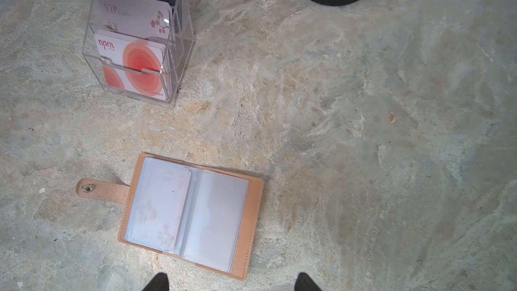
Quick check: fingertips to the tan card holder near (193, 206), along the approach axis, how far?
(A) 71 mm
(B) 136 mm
(B) 136 mm
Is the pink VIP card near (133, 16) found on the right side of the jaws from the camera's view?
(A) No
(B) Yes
(A) No
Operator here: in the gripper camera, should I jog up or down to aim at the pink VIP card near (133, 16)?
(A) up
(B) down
(A) up
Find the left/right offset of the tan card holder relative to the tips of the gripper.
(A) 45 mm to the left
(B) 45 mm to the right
(A) 45 mm to the left
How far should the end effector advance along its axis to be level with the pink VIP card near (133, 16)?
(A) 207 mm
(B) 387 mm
(A) 207 mm
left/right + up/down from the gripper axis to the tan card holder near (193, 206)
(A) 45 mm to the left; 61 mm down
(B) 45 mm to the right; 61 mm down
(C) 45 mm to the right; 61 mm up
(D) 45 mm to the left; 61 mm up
(A) 45 mm to the left; 61 mm down
